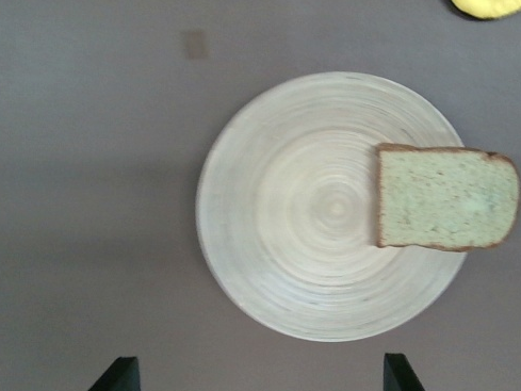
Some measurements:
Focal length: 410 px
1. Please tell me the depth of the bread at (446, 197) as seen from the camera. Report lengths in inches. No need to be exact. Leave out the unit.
17
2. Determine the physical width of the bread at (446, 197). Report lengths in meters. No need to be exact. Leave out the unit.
0.14
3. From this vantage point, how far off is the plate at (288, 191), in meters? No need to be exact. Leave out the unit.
0.47
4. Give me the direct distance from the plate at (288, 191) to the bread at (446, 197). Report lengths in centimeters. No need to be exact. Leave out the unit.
17
